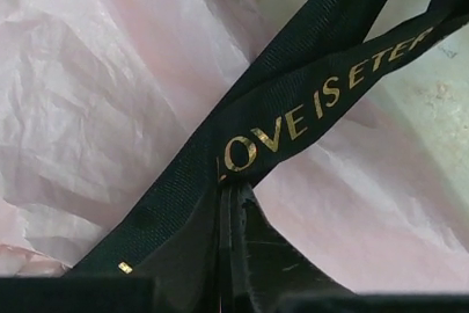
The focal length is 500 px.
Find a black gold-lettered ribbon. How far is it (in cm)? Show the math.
Position in the image: (317, 66)
Endpoints: (254, 60), (315, 139)
Span in the image = sqrt((315 - 254)^2 + (139 - 60)^2) = 100 px
True span: about 2.8 cm
Depth = focal length * true span / span in the image = 500 * 2.8 / 100 = 14.0 cm
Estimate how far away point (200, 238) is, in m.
0.099
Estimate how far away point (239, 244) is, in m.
0.096
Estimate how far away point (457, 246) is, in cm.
16.9
